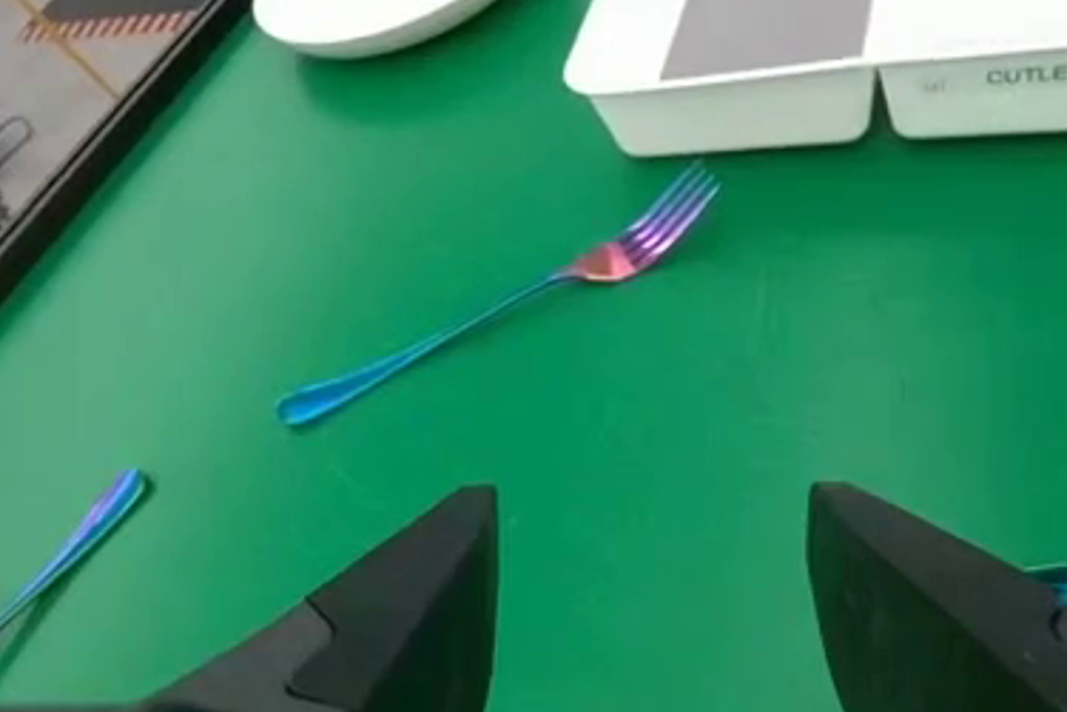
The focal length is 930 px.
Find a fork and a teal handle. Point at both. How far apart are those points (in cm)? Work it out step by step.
Fork: pixel (635, 252), depth ≈ 38.6 cm
Teal handle: pixel (331, 394), depth ≈ 39.1 cm
Offset across the image ≈ 14.2 cm
Depth offset = 39.1 - 38.6 = 0.5 cm
Straight-line distance = √(offset across the image² + depth offset²) = √(14.2² + 0.5²) = 14.2 cm
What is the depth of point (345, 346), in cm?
40.9
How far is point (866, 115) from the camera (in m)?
0.373
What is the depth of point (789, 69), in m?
0.351
